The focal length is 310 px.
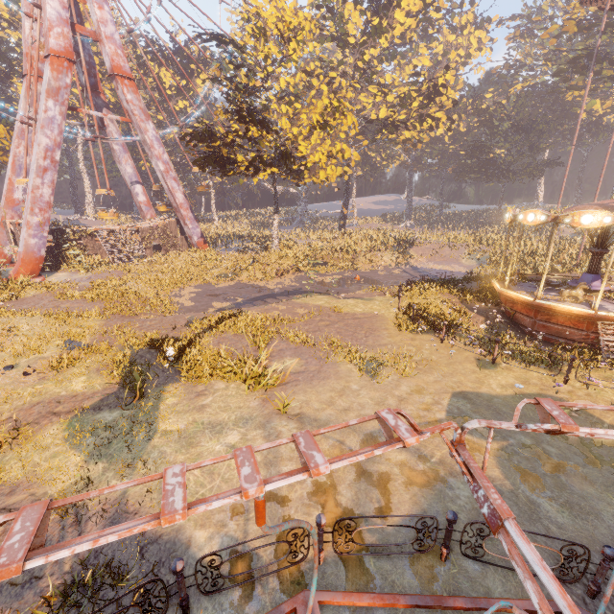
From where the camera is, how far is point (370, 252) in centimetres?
3228

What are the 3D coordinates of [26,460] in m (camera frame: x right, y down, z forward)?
(-6.12, 3.36, 6.69)

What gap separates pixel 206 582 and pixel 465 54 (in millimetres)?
69687

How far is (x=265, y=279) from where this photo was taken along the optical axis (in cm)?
2478

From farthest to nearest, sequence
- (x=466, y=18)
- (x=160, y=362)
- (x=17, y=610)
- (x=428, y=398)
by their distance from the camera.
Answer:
(x=466, y=18) → (x=160, y=362) → (x=428, y=398) → (x=17, y=610)

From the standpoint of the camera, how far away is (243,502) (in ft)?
19.2

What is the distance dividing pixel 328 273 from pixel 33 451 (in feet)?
74.1

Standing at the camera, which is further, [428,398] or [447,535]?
[428,398]

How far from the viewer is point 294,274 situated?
1055 inches

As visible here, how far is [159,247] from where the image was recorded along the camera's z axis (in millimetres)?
36250

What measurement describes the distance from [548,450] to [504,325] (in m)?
8.92

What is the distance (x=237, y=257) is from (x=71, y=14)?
24.4 m

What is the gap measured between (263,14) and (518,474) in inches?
1116

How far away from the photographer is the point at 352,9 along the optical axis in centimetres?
3109

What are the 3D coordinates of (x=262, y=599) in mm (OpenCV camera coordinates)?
(-645, 4223, 4438)

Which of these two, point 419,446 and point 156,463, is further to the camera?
point 419,446

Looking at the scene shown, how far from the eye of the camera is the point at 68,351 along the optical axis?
11391 mm

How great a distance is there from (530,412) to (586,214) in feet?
27.3

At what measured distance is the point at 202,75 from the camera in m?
48.6

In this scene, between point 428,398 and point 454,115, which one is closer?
point 428,398

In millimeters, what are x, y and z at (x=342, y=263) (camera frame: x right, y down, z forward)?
(3642, -4419, 31078)

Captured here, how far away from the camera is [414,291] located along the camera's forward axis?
1769 centimetres

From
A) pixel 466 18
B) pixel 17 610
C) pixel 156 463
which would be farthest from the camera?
pixel 466 18
